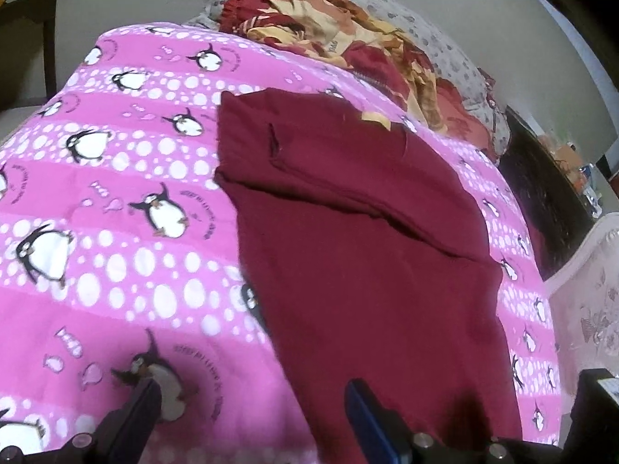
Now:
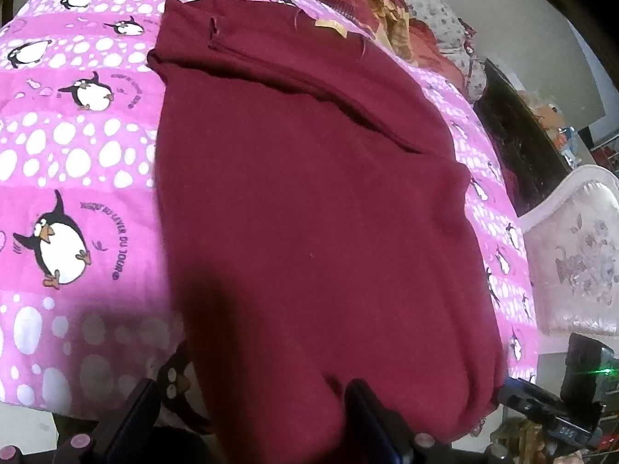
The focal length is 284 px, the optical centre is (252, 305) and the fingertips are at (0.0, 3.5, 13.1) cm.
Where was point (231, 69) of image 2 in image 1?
[294, 192]
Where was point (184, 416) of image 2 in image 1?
out of view
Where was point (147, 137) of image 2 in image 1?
[228, 277]
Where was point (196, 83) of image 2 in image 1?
[264, 209]
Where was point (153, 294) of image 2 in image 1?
[245, 432]
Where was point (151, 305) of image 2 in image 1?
[244, 441]
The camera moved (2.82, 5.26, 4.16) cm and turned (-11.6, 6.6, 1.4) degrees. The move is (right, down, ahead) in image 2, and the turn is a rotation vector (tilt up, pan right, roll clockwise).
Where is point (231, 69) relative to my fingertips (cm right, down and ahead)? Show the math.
Same point in image 1: (294, 192)
Lens distortion: too large to triangulate
Depth by eye ≈ 18.3 cm
Right of the camera ≈ -1.9 cm
Down from the camera ≈ -20.6 cm
From the fingertips = (right, down, depth) − fingertips = (-1.9, -20.6, 18.3) − (0.0, 3.5, 13.1) = (-1.9, -24.1, 5.2) cm
If I closed now, would that point be between the fingertips? no
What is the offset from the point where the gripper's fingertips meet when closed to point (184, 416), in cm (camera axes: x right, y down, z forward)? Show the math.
Same point in image 1: out of view, so can't triangulate
Depth by eye ≈ 12.4 cm
Right of the camera ≈ -3.2 cm
Down from the camera ≈ 5.3 cm
From the fingertips = (right, down, depth) − fingertips = (-3.2, 5.3, 12.4) − (0.0, 3.5, 13.1) = (-3.2, 1.8, -0.7) cm
If I closed now, would that point be between the fingertips? maybe
